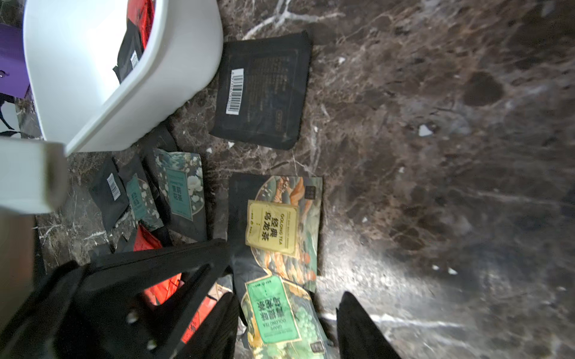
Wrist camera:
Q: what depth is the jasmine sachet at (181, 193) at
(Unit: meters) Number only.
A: 0.208
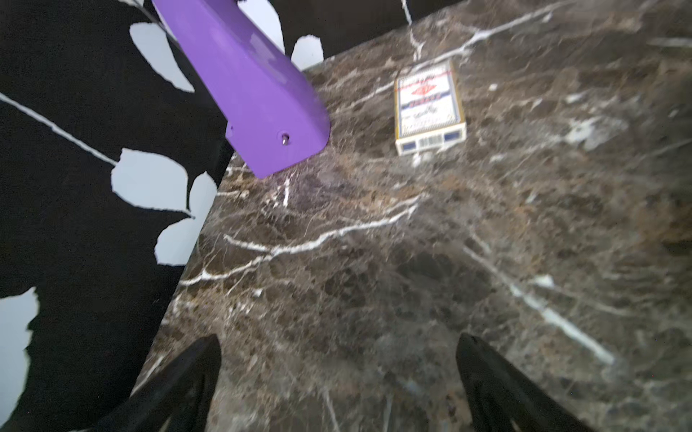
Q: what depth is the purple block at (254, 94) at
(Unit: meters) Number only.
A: 0.225
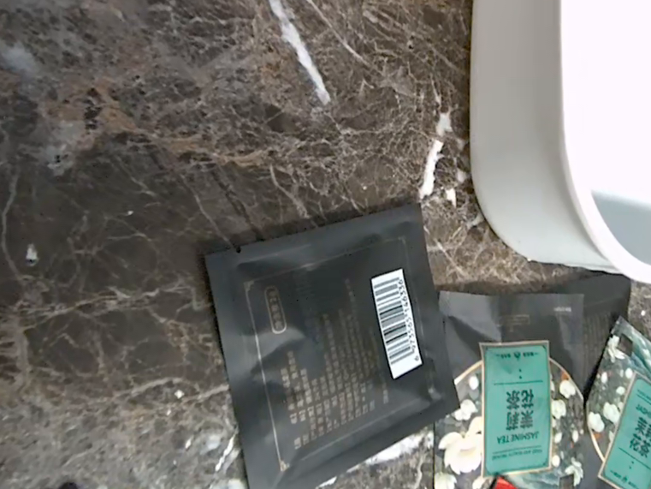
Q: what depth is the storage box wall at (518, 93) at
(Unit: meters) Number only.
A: 0.207
